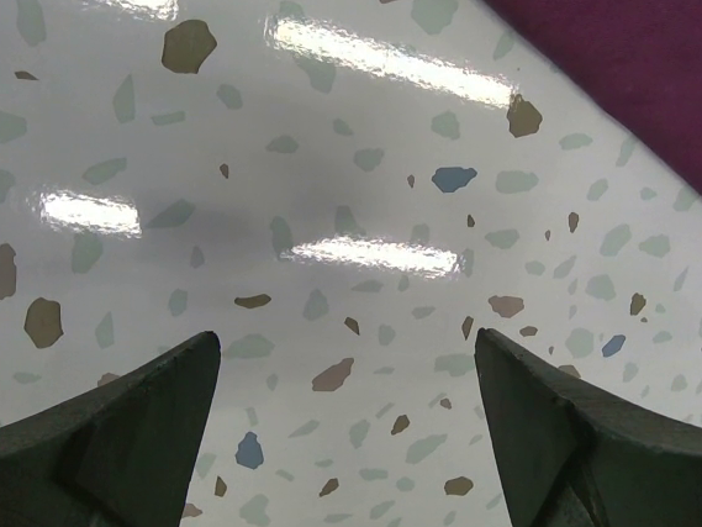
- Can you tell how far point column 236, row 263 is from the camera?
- 18.8 centimeters.
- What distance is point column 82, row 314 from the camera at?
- 18.2 centimeters.
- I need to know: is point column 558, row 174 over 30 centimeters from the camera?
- No.
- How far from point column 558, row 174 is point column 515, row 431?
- 13.8 centimeters.
